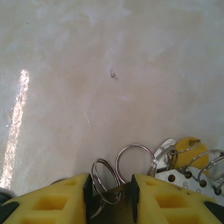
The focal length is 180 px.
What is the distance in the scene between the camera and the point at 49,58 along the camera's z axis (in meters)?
0.112

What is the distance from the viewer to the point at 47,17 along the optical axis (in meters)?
0.116

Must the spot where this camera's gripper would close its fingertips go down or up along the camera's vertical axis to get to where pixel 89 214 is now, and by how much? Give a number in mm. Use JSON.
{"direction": "down", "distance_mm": 17}

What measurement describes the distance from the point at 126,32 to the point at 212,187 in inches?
4.24

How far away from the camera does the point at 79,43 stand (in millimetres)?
115

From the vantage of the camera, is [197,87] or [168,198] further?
[197,87]

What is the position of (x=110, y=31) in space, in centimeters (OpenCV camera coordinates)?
(-0.1, -5.2, 11.8)

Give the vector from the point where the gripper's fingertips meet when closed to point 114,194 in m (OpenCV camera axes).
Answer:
(0.001, 0.010, 0.008)

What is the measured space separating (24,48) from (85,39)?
3.8cm

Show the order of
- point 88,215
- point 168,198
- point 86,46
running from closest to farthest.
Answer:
point 168,198 → point 88,215 → point 86,46

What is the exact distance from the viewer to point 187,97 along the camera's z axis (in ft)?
0.376

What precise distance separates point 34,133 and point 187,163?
0.089 metres

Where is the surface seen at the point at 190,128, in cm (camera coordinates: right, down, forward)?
(4.7, 1.0, 11.1)

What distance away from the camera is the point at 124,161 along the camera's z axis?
4.13 inches

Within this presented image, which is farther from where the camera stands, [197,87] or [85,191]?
[197,87]

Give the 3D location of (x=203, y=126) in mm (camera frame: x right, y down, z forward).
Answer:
(56, 9, 112)

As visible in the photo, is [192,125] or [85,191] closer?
[85,191]

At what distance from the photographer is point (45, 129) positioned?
4.12 inches

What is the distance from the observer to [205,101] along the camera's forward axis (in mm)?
115

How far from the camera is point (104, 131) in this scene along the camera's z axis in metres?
0.107

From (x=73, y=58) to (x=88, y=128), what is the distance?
0.144 feet

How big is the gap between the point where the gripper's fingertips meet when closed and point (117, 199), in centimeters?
1.4

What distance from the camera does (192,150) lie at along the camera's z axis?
4.22 inches

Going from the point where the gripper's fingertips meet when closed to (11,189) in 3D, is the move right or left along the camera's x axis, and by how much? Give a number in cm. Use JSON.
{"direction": "left", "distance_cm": 5.5}

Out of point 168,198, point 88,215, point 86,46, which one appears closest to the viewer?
point 168,198

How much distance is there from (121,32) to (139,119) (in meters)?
0.057
